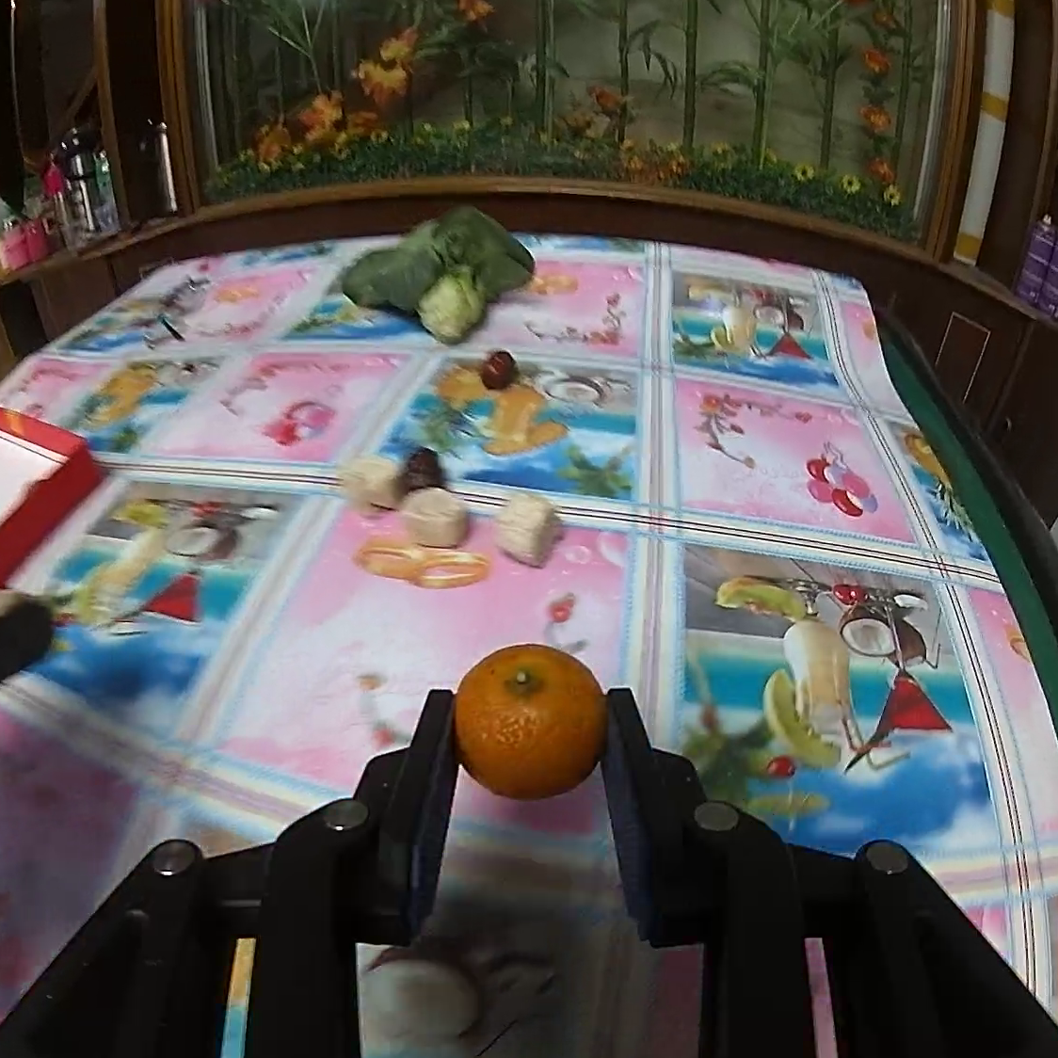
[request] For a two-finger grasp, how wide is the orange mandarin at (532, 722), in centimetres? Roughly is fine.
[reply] 3 centimetres.
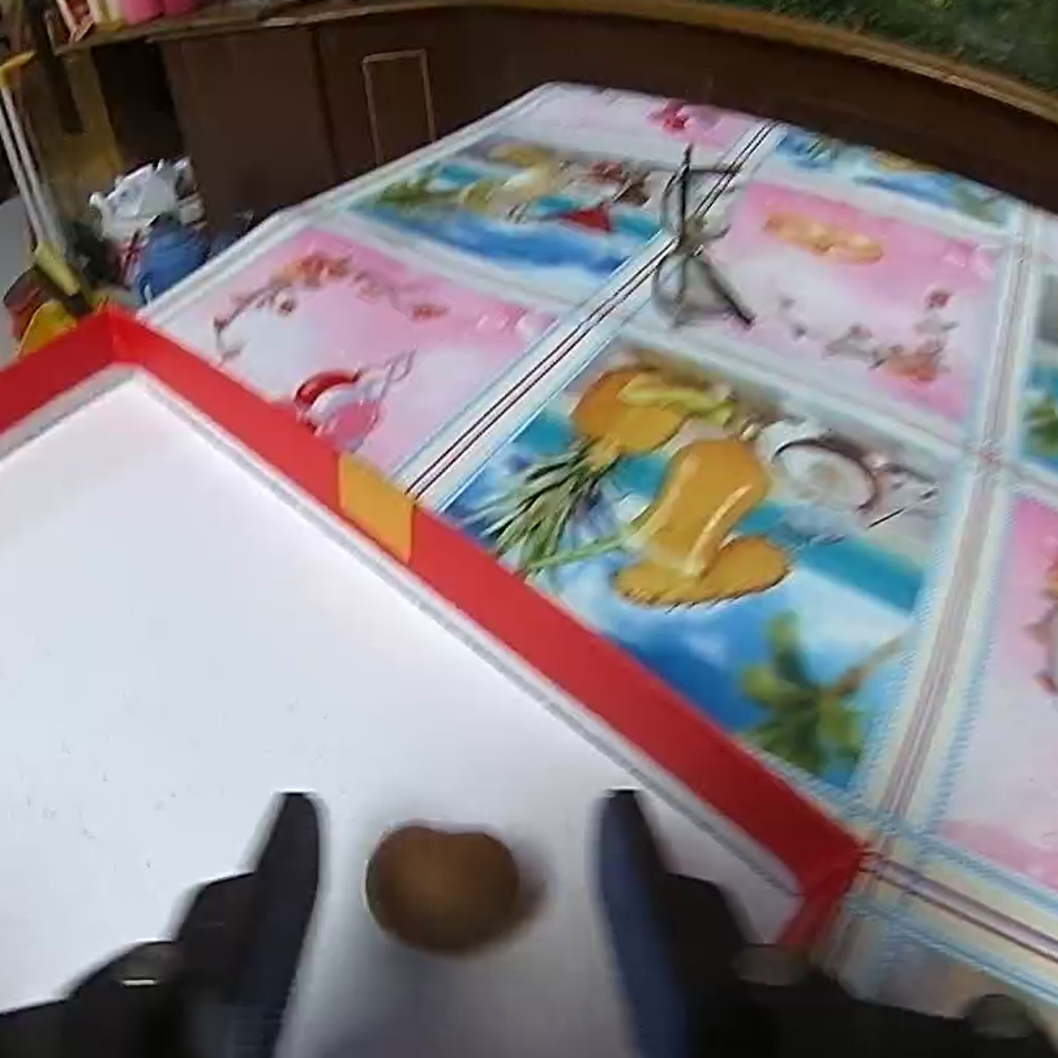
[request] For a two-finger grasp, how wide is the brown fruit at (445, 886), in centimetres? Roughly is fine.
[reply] 3 centimetres.
